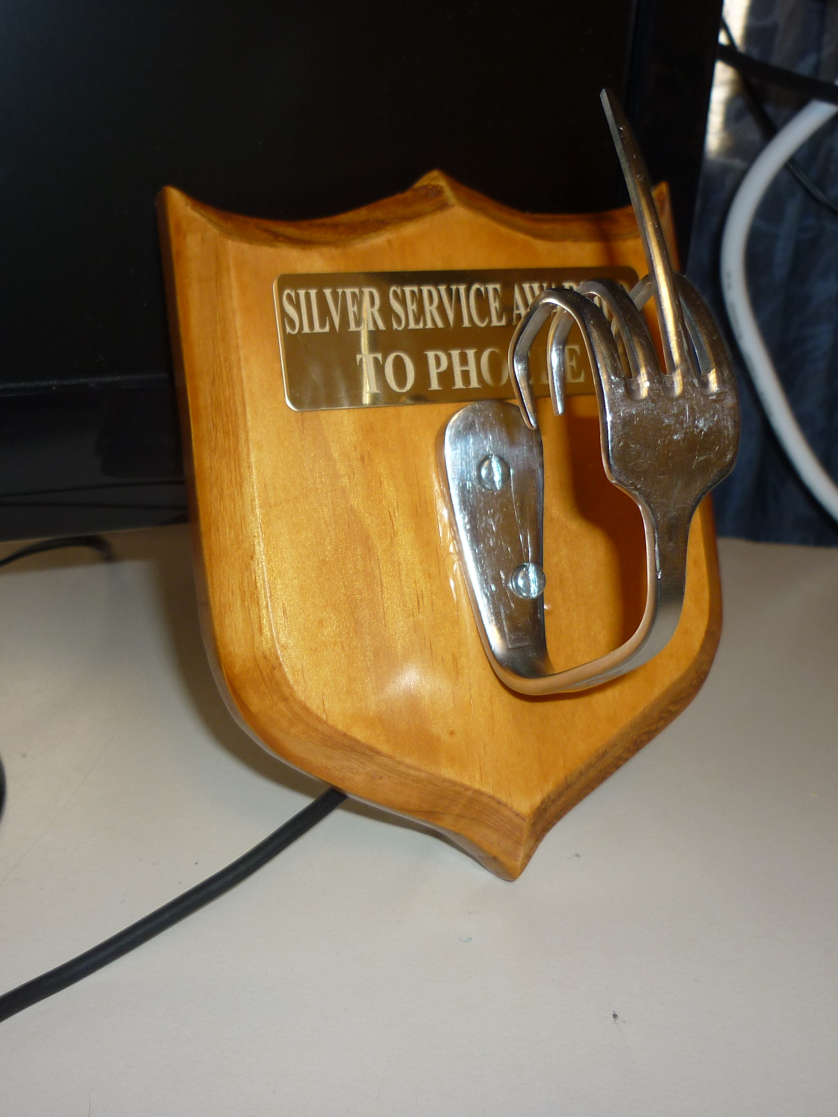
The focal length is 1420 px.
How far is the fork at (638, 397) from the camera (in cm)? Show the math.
Edges: (608, 90), (521, 692)
Physical span ≈ 10.8 cm
Span in the image = √((608 − 521)² + (692 − 90)²) = 608 px
Depth = focal length × physical span / span in the image = 1420 × 10.8 / 608 = 25.2 cm
